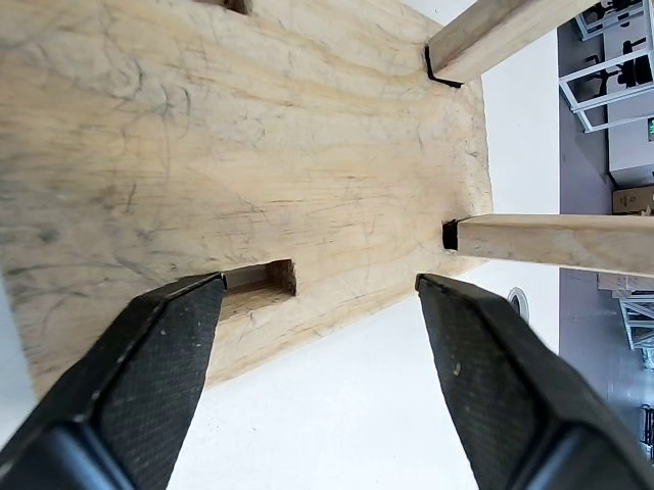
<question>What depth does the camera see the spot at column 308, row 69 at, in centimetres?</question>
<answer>11.9</answer>
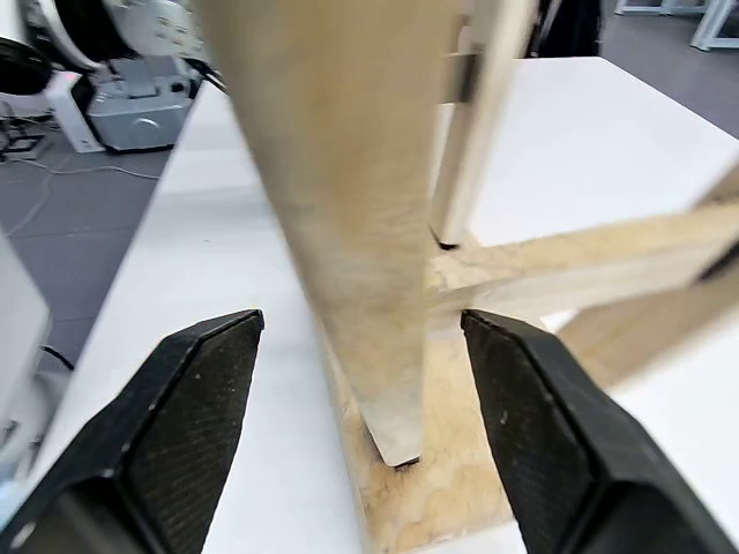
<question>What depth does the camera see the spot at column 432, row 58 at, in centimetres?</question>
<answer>4.4</answer>
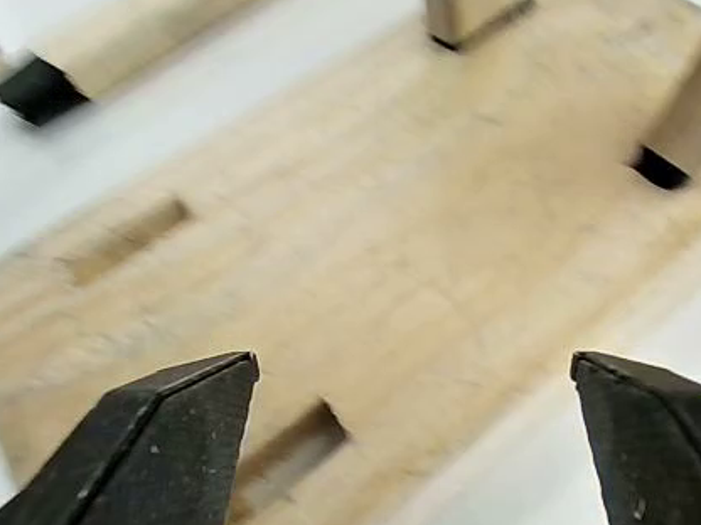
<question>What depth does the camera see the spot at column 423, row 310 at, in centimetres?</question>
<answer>12.6</answer>
